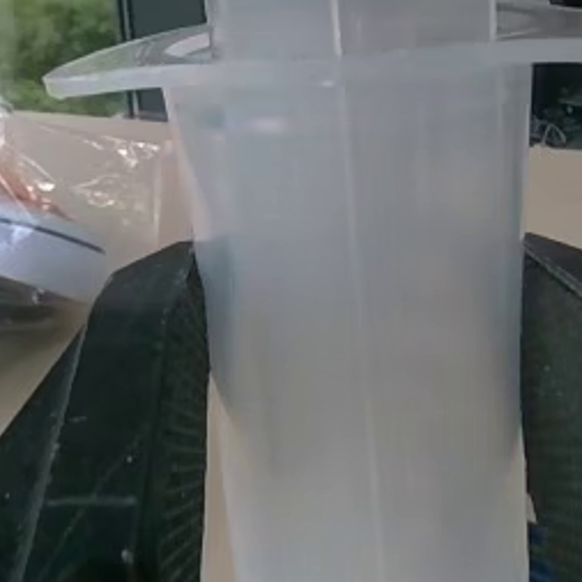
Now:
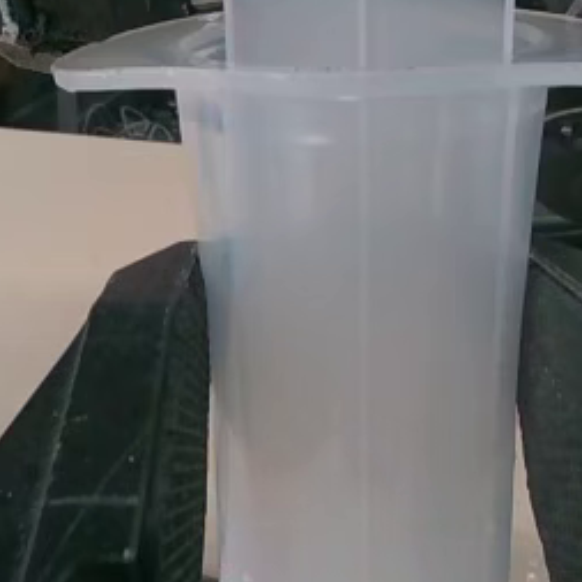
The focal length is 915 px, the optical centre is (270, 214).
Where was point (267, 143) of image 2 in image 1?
moved
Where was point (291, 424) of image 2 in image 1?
moved
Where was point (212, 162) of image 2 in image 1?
moved
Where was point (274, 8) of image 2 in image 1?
moved
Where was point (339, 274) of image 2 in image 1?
moved
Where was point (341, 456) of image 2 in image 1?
moved
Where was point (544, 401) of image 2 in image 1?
on the gripper
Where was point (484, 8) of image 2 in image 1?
moved
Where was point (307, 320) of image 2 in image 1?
moved
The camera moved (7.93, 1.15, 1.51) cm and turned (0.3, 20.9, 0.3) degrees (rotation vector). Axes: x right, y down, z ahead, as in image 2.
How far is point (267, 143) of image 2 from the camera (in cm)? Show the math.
In image 1: it moved, so can't triangulate
Depth ≈ 8.6 cm
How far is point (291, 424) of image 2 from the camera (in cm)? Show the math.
In image 1: it moved, so can't triangulate
Depth ≈ 9.3 cm
